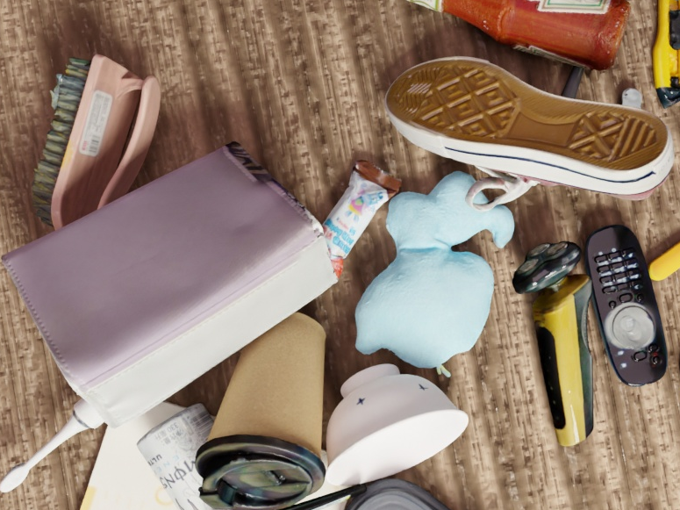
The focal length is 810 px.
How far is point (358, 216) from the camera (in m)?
0.654
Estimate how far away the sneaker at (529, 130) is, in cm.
63.7
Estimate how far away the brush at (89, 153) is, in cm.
64.1
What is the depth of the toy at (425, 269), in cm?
65.8
